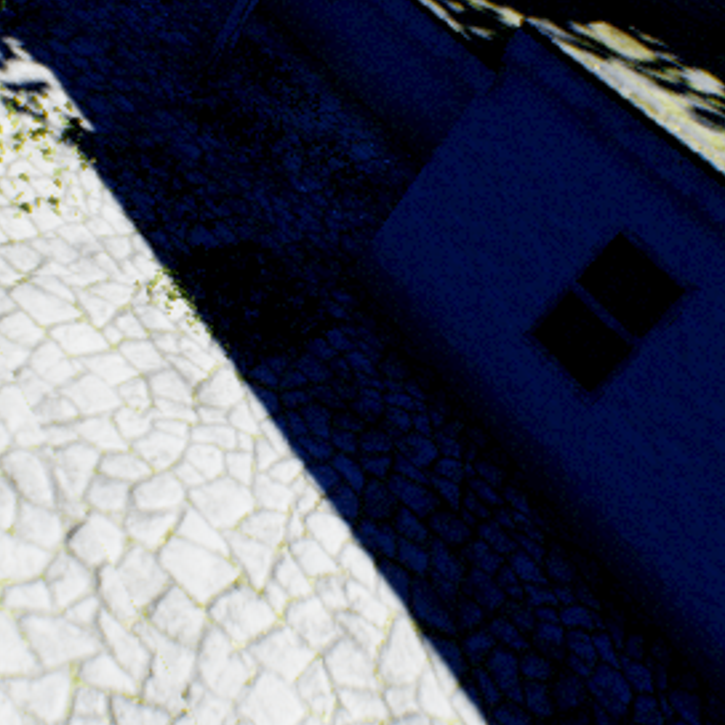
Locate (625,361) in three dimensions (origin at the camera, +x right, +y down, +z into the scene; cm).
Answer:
(248, -6, 835)

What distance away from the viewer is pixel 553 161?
8.55 m

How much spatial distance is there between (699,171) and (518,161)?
182 cm

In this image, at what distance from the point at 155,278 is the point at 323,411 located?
1982mm

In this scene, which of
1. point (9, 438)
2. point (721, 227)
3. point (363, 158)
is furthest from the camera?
point (363, 158)

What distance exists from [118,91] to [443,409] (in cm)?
564

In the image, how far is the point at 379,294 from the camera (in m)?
10.0

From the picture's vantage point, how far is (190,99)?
1139cm

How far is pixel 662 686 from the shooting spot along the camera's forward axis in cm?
773

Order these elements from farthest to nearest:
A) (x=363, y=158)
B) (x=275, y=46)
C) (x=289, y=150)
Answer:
(x=275, y=46) > (x=363, y=158) > (x=289, y=150)

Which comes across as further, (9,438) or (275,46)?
(275,46)

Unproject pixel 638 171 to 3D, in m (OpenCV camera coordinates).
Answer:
(2.57, -1.83, 8.05)

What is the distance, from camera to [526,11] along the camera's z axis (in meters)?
10.5

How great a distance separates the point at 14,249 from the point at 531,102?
5244 mm

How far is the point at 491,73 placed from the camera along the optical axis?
881cm

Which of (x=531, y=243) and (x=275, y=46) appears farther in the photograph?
(x=275, y=46)

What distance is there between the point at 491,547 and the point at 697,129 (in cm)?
433

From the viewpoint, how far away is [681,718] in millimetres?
7559

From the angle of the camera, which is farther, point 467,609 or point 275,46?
point 275,46

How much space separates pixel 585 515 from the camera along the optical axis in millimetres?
8706

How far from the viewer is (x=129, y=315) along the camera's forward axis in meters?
7.18

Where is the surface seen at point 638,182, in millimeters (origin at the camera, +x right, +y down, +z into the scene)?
(2572, -1732, 8059)

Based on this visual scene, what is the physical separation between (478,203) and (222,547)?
16.0 feet
